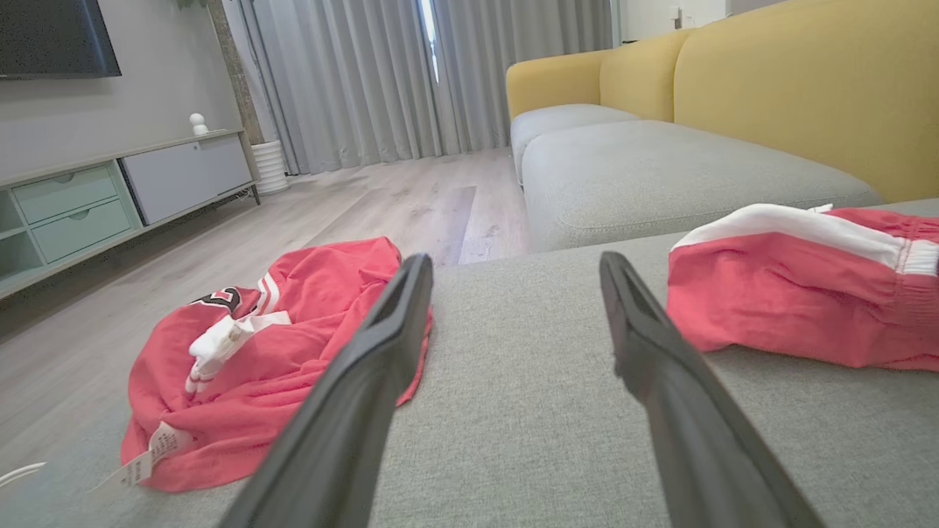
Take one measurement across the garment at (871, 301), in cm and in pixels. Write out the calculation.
Physical size ≈ 9.0 cm
Endpoints: (866, 366), (879, 211)
Apparent size = √((879 − 866)² + (366 − 211)²) = 156 px
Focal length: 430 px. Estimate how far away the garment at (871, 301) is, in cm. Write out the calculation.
Depth = focal length × physical size / apparent size = 430 × 9.0 / 156 = 24.8 cm
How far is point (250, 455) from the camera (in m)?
0.25
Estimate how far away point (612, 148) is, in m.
1.08
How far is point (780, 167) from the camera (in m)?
0.78
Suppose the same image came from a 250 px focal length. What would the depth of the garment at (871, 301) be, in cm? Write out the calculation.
Depth = focal length × physical size / apparent size = 250 × 9.0 / 156 = 14.4 cm
